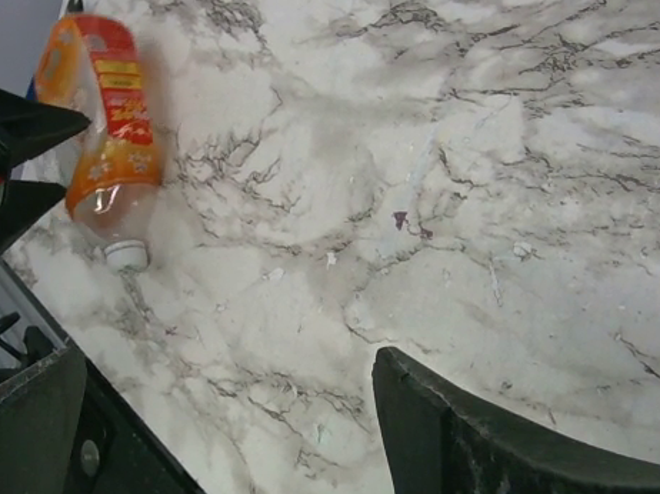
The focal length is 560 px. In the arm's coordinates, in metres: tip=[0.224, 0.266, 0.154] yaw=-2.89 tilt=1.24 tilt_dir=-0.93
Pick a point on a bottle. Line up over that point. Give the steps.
Bottle: at (90, 72)
Where the gripper would land: (474, 372)
Offset right in the image ~ -0.239 m
Offset up in the image ~ 0.229 m
Image right, in the arm's axes = (cos(yaw), sin(yaw)) = (cos(-2.89), sin(-2.89)) = (-0.969, -0.249)
Image up, in the arm's axes = (-sin(yaw), cos(yaw)) = (0.249, -0.969)
Move = offset right * image right + offset up * image up = -0.239 * (-0.969, -0.249) + 0.229 * (0.249, -0.969) = (0.289, -0.162) m
New position = tip + move = (0.224, 0.266) + (0.289, -0.162) = (0.513, 0.104) m
Distance to move = sqrt(0.289**2 + (-0.162)**2) = 0.331 m
Lined up before moving (within 0.02 m)? 0.331 >= 0.02, so no
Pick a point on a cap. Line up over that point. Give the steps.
Cap: at (125, 257)
Where the gripper would land: (474, 372)
Offset right in the image ~ -0.265 m
Offset up in the image ~ 0.099 m
Image right, in the arm's axes = (cos(yaw), sin(yaw)) = (cos(-2.89), sin(-2.89)) = (-0.969, -0.249)
Image up, in the arm's axes = (-sin(yaw), cos(yaw)) = (0.249, -0.969)
Move = offset right * image right + offset up * image up = -0.265 * (-0.969, -0.249) + 0.099 * (0.249, -0.969) = (0.281, -0.030) m
New position = tip + move = (0.224, 0.266) + (0.281, -0.030) = (0.505, 0.236) m
Distance to move = sqrt(0.281**2 + (-0.030)**2) = 0.283 m
Lined up before moving (within 0.02 m)? 0.283 >= 0.02, so no
